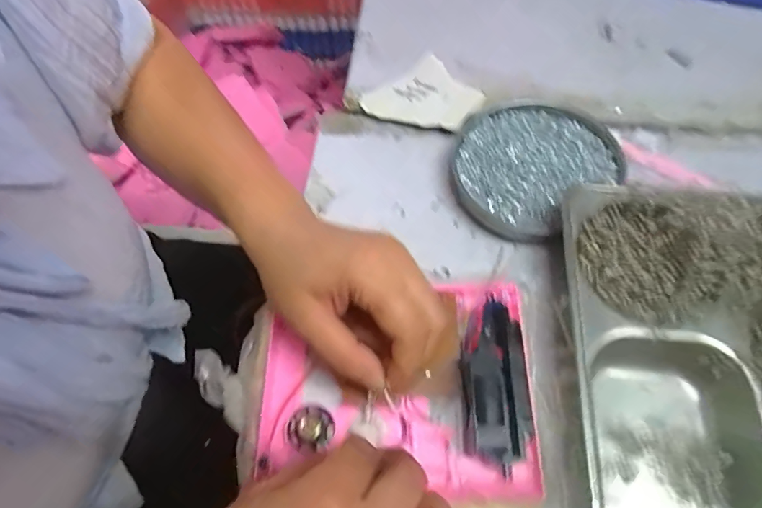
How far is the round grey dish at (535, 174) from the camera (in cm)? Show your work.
Endpoints: (449, 172), (627, 172)
Physical size ≈ 15.0 cm
Apparent size = 627 - 449 = 178 px
Focal length ≈ 450 px
Distance from the camera = focal length × physical size / apparent size = 450 × 15.0 / 178 = 37.9 cm
